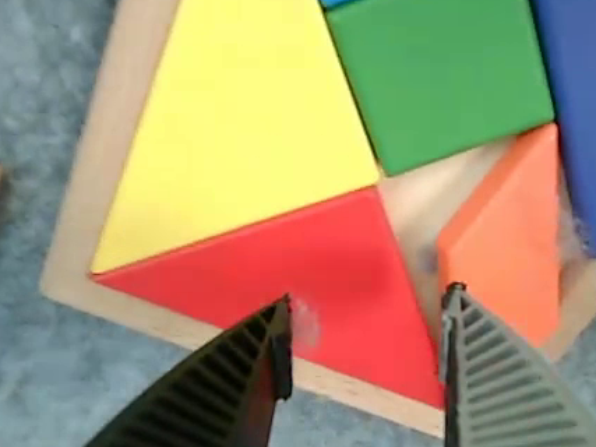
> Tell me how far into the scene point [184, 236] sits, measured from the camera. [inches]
5.5 inches.
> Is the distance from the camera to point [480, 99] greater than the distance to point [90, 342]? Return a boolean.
False
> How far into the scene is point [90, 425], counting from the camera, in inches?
7.0 inches.
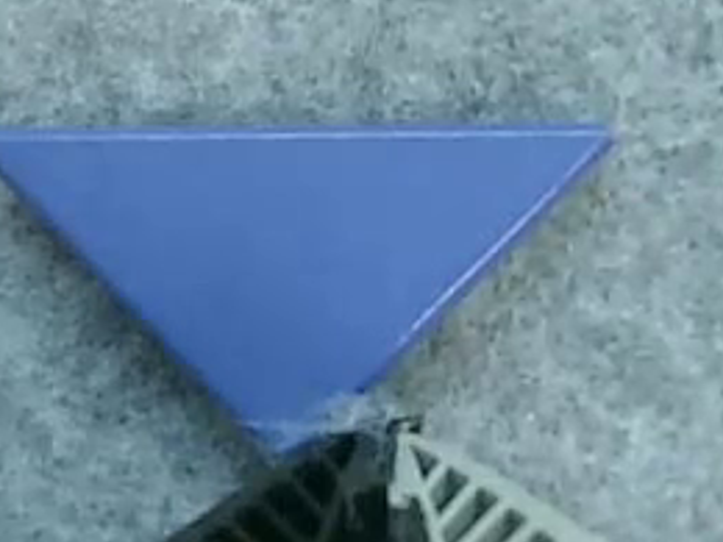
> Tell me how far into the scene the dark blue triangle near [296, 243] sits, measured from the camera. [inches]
4.8 inches.
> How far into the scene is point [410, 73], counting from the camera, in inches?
5.0 inches.
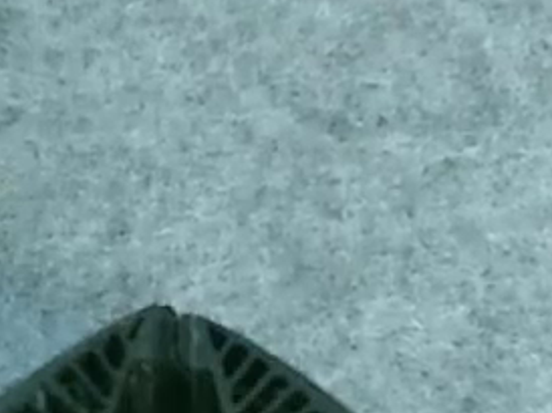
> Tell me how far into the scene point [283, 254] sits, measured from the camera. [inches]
6.3 inches.
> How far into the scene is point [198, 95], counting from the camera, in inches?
6.5 inches.
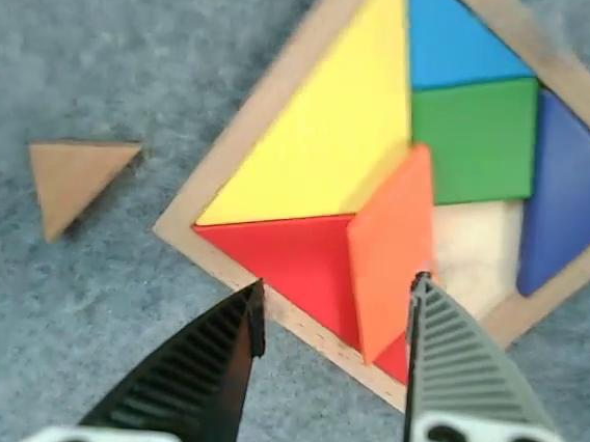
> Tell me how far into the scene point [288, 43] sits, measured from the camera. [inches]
5.4 inches.
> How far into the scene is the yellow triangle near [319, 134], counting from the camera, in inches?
5.5 inches.
